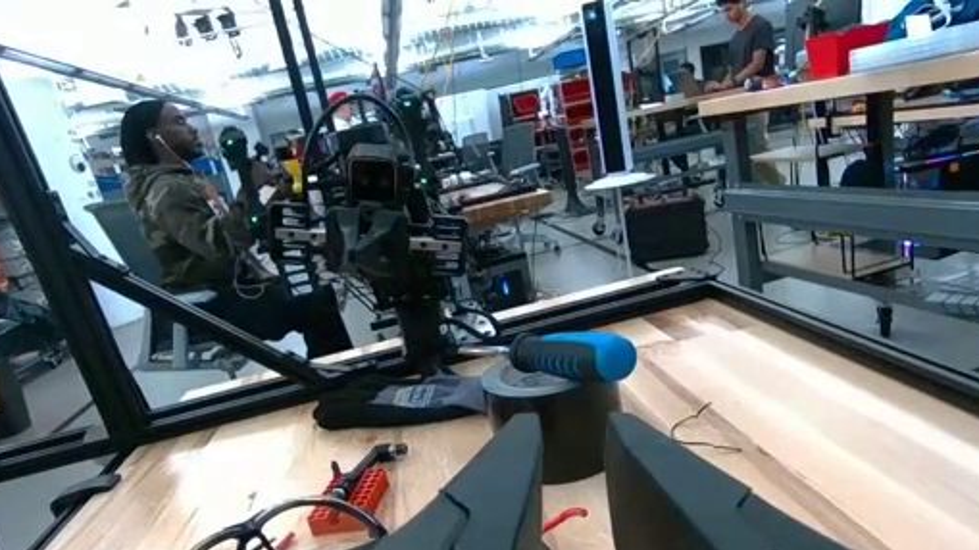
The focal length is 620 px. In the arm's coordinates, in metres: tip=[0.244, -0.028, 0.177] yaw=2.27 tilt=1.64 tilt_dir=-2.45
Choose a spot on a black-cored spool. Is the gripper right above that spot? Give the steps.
Black-cored spool: at (572, 404)
Where the gripper would land: below the picture
Gap right in the picture ≈ 0.006 m
Gap up in the picture ≈ 0.304 m
Picture right, in the arm's axes = (cos(yaw), sin(yaw)) = (cos(2.27), sin(2.27)) = (-0.644, 0.765)
Picture up, in the arm's axes = (-sin(yaw), cos(yaw)) = (-0.765, -0.644)
Move = gap right * picture right + gap up * picture up = 0.006 * (-0.644, 0.765) + 0.304 * (-0.765, -0.644) = (-0.236, -0.191) m
New position = tip + move = (0.244, -0.028) + (-0.236, -0.191) = (0.008, -0.219) m
Length of the move = sqrt((-0.236)^2 + (-0.191)^2) = 0.304 m
Lined up (within 0.02 m)? 0.304 >= 0.02, so no
